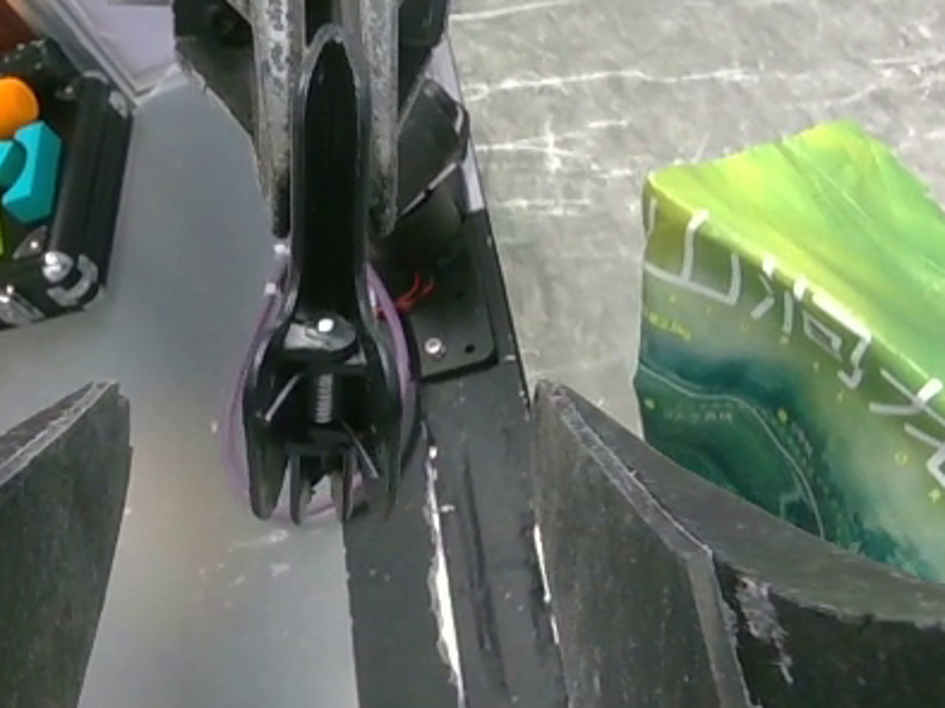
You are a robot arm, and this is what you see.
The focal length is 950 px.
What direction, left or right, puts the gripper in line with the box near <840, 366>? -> right
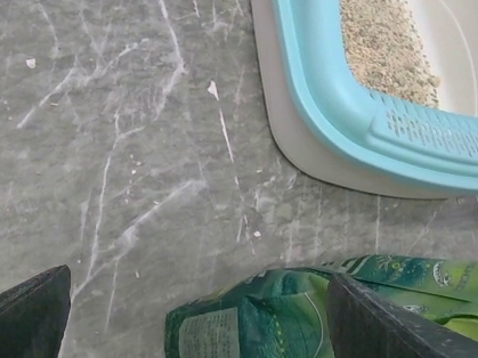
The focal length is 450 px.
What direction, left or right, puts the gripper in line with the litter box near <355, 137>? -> right
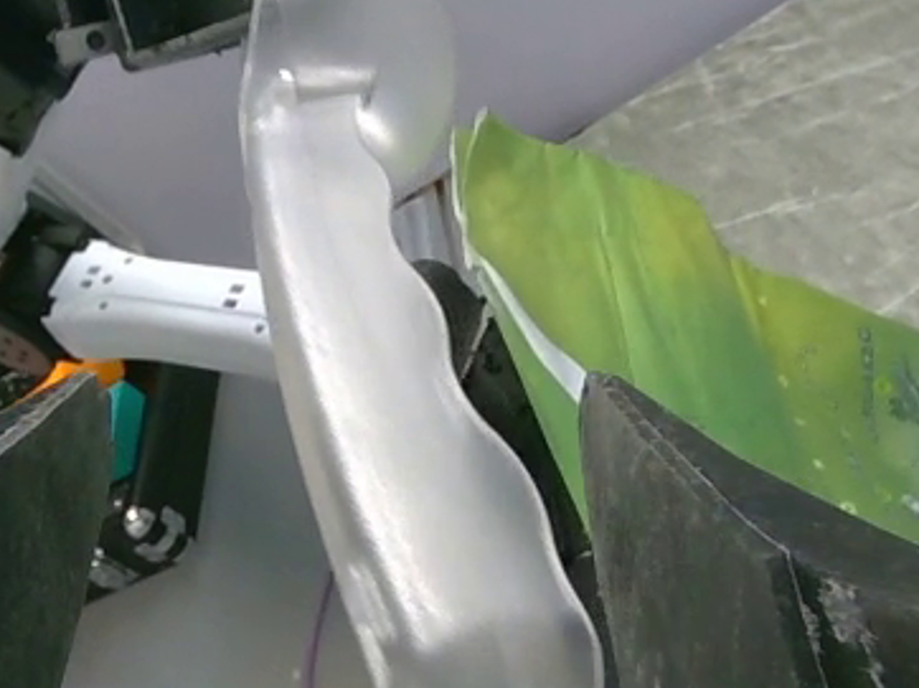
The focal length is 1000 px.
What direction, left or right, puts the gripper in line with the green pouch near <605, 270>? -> right
